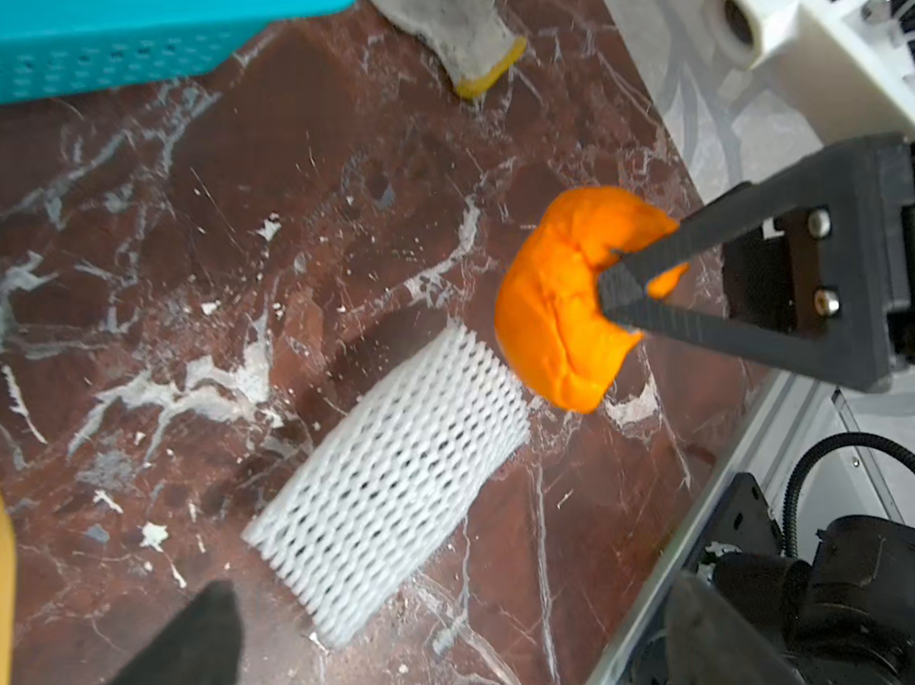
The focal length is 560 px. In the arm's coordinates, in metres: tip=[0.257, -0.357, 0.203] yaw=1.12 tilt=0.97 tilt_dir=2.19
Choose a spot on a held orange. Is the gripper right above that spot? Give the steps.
Held orange: pixel (555, 306)
Going straight down, the gripper lands at: (204, 545)
Error right in the image: about 0.070 m
Error up in the image: about 0.075 m
Image right, in the arm's axes = (cos(yaw), sin(yaw)) = (cos(1.12), sin(1.12)) = (0.436, 0.900)
Image up, in the arm's axes = (-sin(yaw), cos(yaw)) = (-0.900, 0.436)
Move = error right * image right + error up * image up = 0.070 * (0.436, 0.900) + 0.075 * (-0.900, 0.436) = (-0.037, 0.096) m
Target = tip + move = (0.257, -0.357) + (-0.037, 0.096) = (0.220, -0.261) m
Distance to move = sqrt((-0.037)^2 + 0.096^2) = 0.103 m
Lined up (within 0.02 m)? 0.103 >= 0.02, so no
